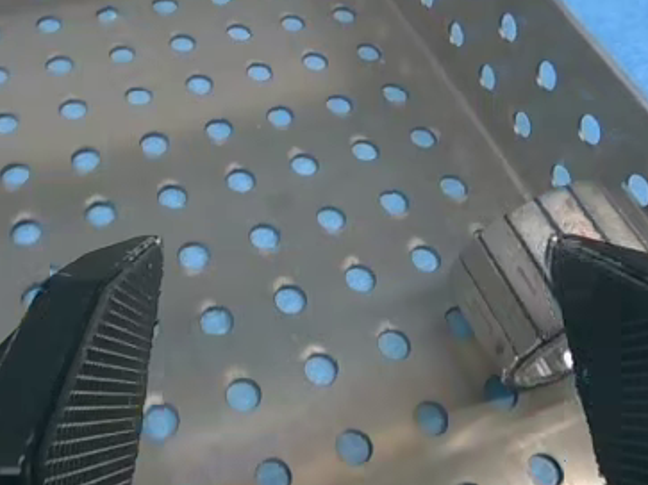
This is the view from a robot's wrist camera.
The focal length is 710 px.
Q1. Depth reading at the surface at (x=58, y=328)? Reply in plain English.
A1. Close to 7.0 cm.

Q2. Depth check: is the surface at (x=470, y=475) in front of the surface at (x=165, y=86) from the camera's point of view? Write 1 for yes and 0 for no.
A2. 1

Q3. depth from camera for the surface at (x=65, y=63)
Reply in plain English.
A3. I'd estimate 16.0 cm.

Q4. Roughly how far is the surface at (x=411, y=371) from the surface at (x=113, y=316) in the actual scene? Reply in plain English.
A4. Close to 6.9 cm.

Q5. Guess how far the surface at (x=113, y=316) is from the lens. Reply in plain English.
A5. The camera is 7.8 cm from the surface at (x=113, y=316).

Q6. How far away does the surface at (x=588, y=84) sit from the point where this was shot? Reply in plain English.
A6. Roughly 13.3 cm from the viewpoint.

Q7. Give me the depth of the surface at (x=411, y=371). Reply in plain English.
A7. About 13.3 cm.

